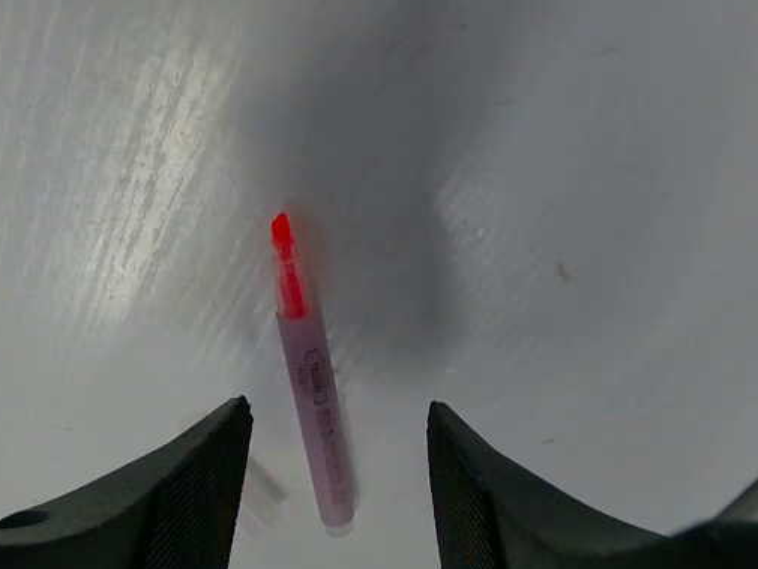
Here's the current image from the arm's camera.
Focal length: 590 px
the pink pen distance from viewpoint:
17.5 cm
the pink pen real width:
1.2 cm
